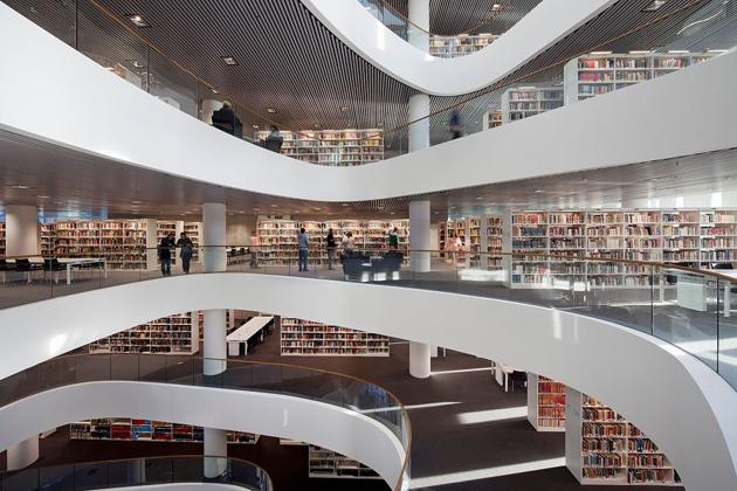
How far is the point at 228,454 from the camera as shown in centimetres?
970

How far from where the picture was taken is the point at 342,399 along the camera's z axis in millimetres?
7613

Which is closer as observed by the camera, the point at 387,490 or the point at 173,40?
the point at 173,40

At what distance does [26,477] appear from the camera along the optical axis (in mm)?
7102

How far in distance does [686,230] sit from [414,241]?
4761mm

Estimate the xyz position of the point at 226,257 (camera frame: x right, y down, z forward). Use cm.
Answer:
(-268, 23, 809)

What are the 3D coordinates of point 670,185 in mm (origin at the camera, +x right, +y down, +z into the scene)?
(4187, -834, 5953)

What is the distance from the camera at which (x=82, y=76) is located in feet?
11.4

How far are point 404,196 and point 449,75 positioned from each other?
2765mm

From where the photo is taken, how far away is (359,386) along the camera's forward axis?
7418 mm

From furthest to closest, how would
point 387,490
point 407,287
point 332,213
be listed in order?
1. point 332,213
2. point 387,490
3. point 407,287

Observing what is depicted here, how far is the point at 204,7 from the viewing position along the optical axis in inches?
222

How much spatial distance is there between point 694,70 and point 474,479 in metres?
5.59

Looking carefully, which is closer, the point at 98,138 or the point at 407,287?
the point at 98,138

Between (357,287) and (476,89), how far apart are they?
435cm

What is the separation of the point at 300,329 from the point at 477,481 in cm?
656

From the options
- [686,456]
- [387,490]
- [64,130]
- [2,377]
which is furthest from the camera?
[387,490]

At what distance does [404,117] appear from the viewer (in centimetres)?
1044

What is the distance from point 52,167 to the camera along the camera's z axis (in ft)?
14.6

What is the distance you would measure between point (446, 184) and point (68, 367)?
8.04 metres

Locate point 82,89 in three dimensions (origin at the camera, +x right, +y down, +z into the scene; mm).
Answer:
(-2301, -1256, 3459)

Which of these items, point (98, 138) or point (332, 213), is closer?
point (98, 138)

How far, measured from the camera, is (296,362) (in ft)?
36.6
